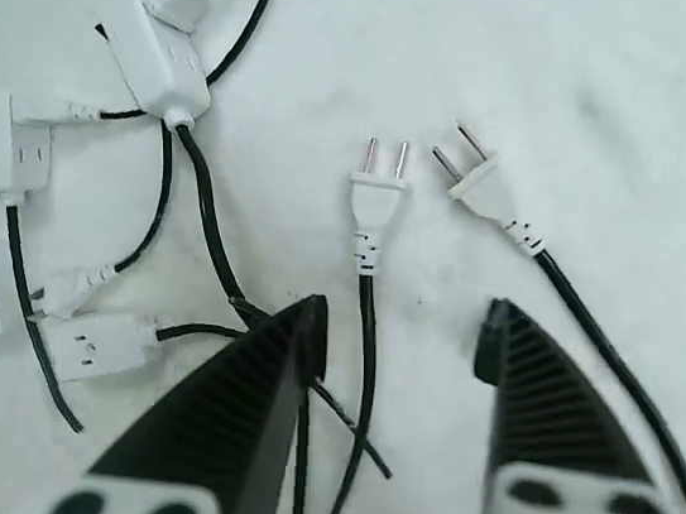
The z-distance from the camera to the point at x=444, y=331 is 23 centimetres.
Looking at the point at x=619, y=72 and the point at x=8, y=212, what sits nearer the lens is the point at x=619, y=72.
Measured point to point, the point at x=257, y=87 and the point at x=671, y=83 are 16 centimetres apart.
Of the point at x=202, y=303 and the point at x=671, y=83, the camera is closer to the point at x=671, y=83.
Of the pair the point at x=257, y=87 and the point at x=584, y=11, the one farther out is the point at x=257, y=87.
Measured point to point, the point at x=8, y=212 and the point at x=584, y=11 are 27 centimetres apart.
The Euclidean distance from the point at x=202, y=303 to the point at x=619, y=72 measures 20 centimetres.
